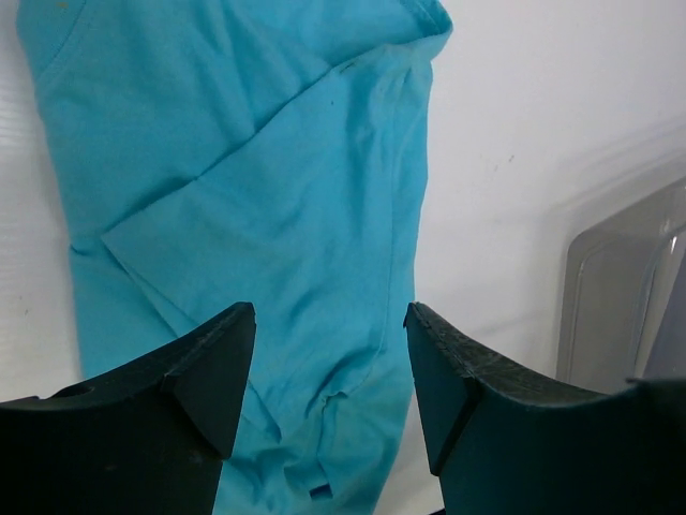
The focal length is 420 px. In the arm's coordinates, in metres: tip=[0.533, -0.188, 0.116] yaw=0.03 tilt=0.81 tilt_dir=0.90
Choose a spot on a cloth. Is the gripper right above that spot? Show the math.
Cloth: pixel (237, 142)
Going straight down, the gripper lands at: (240, 252)
Error right in the image ~ 0.003 m
Error up in the image ~ 0.056 m
Image right, in the arm's axes = (cos(yaw), sin(yaw)) = (cos(0.03), sin(0.03)) = (1.000, 0.030)
Image up, in the arm's axes = (-sin(yaw), cos(yaw)) = (-0.030, 1.000)
Move = error right * image right + error up * image up = 0.003 * (1.000, 0.030) + 0.056 * (-0.030, 1.000) = (0.001, 0.056) m
New position = tip + move = (0.533, -0.188) + (0.001, 0.056) = (0.534, -0.132) m
Distance to move = sqrt(0.001**2 + 0.056**2) = 0.056 m
Lined up (within 0.02 m)? 0.056 >= 0.02, so no
